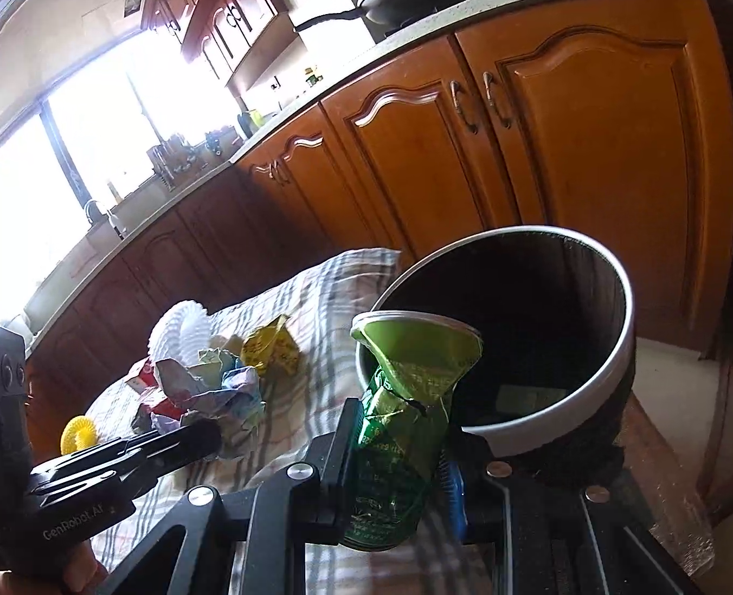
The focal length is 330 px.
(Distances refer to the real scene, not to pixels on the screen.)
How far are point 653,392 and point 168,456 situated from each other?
0.797 meters

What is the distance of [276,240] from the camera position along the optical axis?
1.716 m

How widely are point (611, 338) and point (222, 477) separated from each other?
33.6 centimetres

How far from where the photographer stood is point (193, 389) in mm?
146

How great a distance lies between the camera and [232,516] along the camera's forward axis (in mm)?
61

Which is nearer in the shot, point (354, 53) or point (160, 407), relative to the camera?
point (160, 407)

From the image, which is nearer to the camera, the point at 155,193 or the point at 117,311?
the point at 117,311

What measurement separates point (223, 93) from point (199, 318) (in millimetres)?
2241

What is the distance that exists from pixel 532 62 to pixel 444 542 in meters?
0.618

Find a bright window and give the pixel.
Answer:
(25,166)

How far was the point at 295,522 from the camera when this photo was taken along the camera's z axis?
0.061 metres

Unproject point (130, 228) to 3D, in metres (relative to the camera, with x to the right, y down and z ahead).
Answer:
(-1.404, -0.429, 1.597)

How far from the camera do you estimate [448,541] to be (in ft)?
0.480

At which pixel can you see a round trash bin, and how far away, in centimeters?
[624,329], 13.9 centimeters

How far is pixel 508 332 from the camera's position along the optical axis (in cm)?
31.5

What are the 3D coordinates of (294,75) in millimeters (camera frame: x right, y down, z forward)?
(-433, -1256, 1558)

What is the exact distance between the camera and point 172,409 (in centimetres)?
24.3

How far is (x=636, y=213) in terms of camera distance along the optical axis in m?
0.425

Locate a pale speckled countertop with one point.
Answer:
(496, 8)

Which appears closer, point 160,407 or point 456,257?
point 160,407

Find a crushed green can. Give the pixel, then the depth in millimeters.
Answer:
(399, 437), 86 millimeters
